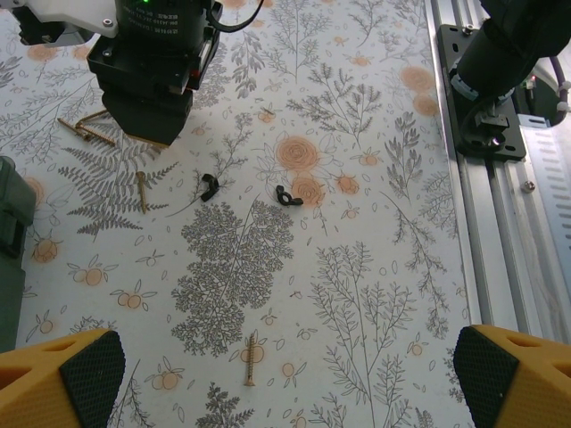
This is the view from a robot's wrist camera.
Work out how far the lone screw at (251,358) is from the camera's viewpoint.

24.3cm

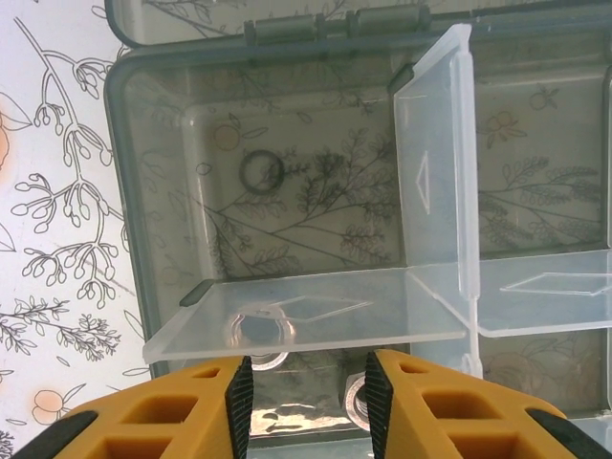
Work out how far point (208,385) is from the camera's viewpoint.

7.2cm

